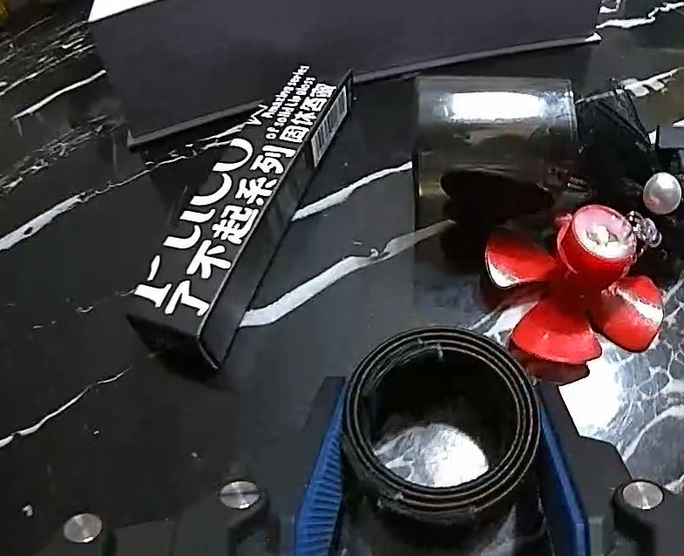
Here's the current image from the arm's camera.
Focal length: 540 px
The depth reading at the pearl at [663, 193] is 12.6 centimeters.
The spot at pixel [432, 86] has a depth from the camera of 13.3 centimeters.
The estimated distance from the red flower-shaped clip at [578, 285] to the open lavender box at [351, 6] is 13.3 centimeters.
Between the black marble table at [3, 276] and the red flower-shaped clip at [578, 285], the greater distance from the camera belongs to the black marble table.
